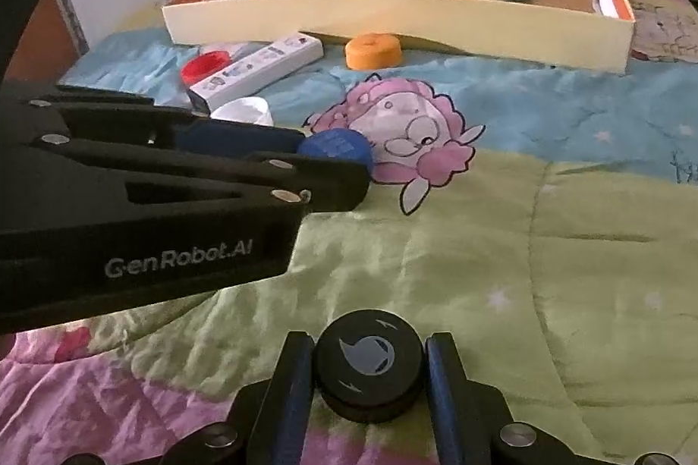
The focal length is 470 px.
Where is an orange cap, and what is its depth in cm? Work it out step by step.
Pixel: (371, 52)
Edge pixels: (345, 53), (400, 49)
Span in pixels = sqrt((400 - 345)**2 + (53 - 49)**2) = 55 px
Real span ~ 2.9 cm
Depth = focal length * real span / span in pixels = 470 * 2.9 / 55 = 24.8 cm
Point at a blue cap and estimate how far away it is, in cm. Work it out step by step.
Pixel: (345, 145)
Edge pixels: (307, 138), (371, 151)
Span in pixels = sqrt((371 - 307)**2 + (151 - 138)**2) = 65 px
Real span ~ 2.6 cm
Depth = focal length * real span / span in pixels = 470 * 2.6 / 65 = 18.8 cm
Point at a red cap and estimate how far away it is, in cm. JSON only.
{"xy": [211, 62], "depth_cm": 25.7}
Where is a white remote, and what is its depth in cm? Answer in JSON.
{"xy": [265, 66], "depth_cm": 23.7}
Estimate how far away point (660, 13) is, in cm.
28.6
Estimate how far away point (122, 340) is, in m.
0.141
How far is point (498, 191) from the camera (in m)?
0.171
